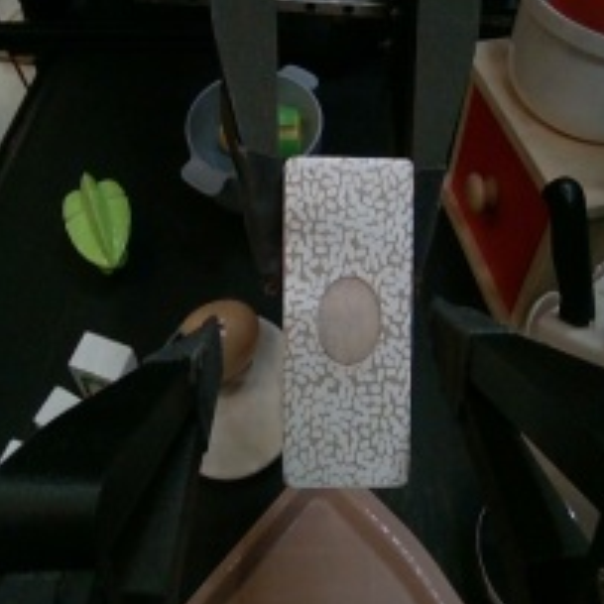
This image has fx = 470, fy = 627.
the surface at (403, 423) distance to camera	140 mm.
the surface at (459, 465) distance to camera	456 mm.
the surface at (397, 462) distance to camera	140 mm.
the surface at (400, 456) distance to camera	140 mm.
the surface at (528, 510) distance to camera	108 mm.
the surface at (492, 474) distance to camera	113 mm.
